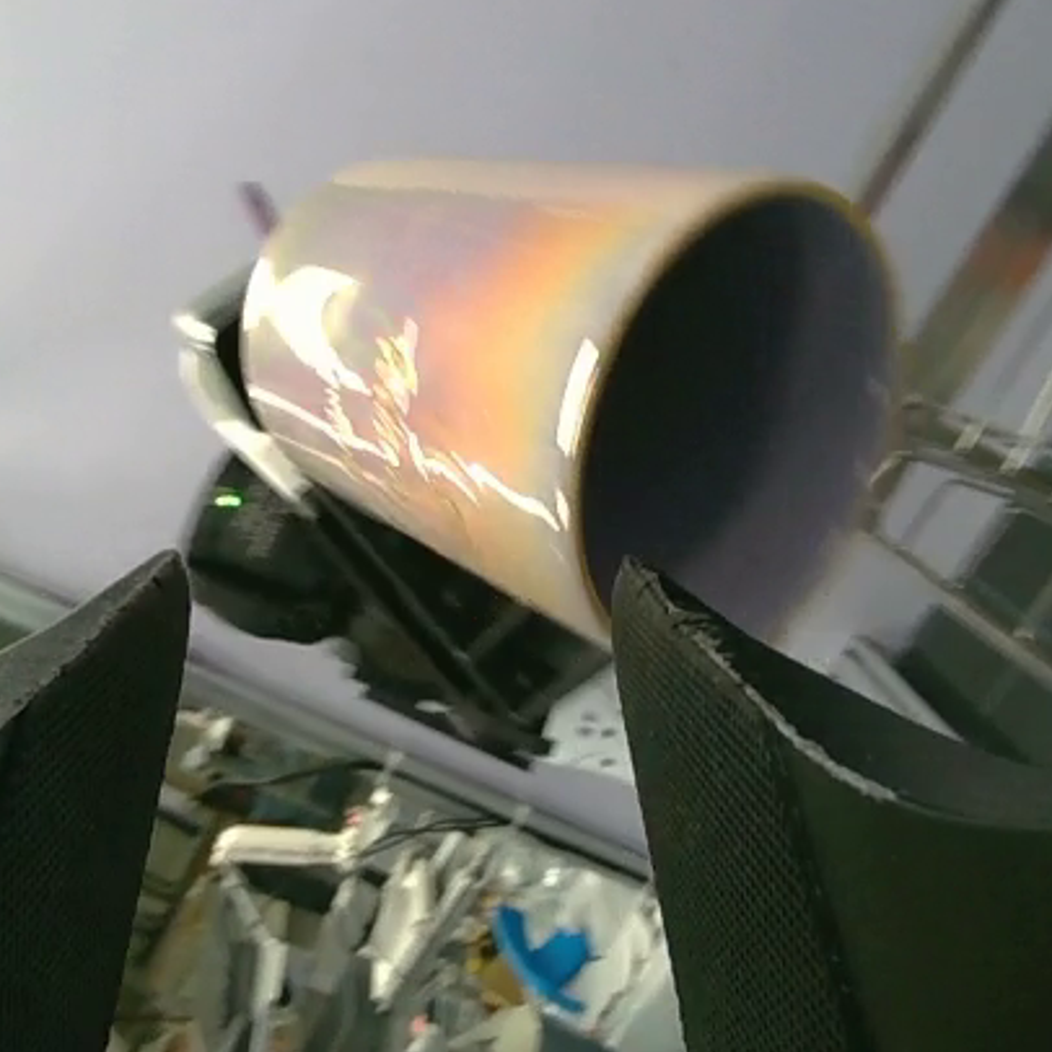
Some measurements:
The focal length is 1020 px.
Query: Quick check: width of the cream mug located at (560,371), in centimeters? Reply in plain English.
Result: The physical width of the cream mug located at (560,371) comes out to 8.1 centimeters.
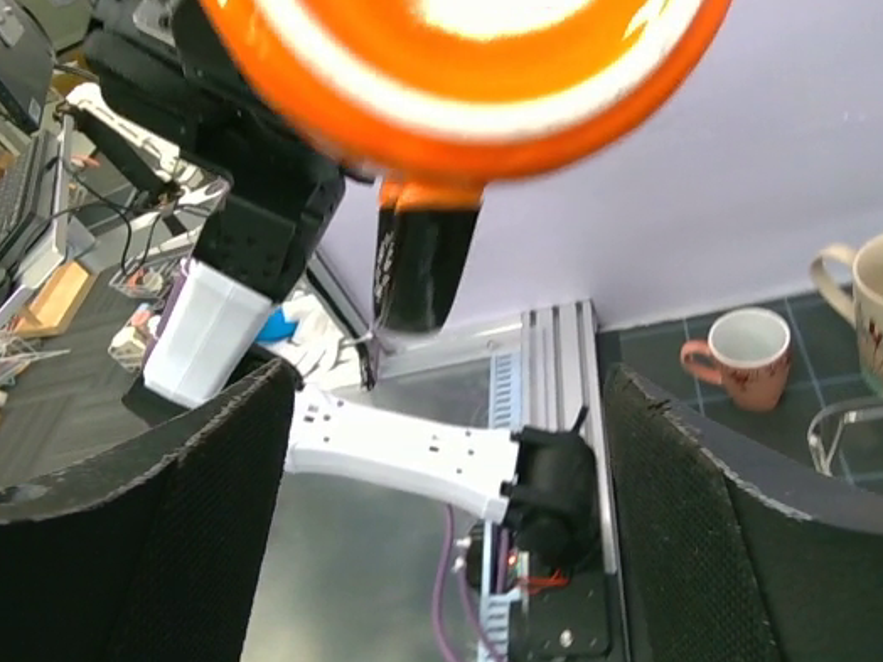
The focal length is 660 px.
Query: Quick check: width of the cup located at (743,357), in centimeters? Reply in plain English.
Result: The physical width of the cup located at (743,357) comes out to 7.9 centimeters.
